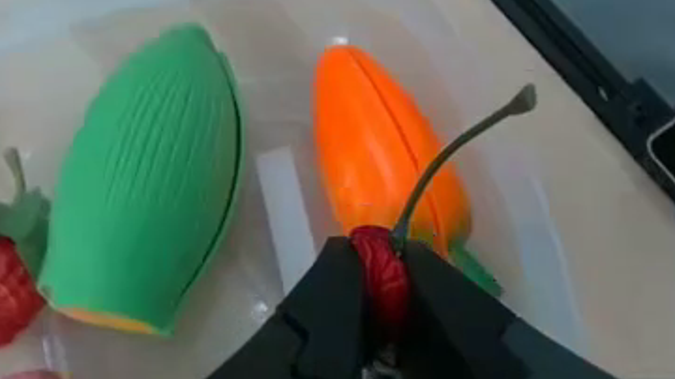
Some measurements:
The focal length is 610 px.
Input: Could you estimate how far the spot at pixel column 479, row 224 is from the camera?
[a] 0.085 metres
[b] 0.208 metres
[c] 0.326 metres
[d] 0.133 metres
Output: [b]
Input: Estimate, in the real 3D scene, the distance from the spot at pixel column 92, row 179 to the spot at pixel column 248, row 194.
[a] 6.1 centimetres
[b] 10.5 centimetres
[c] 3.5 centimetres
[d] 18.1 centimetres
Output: [a]
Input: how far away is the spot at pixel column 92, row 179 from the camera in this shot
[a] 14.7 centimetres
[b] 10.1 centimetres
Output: [a]
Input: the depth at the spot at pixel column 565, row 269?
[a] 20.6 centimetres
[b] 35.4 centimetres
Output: [a]
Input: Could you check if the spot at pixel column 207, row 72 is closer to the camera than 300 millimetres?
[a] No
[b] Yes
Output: [b]
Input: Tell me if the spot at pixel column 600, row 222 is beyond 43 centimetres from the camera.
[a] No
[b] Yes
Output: [a]
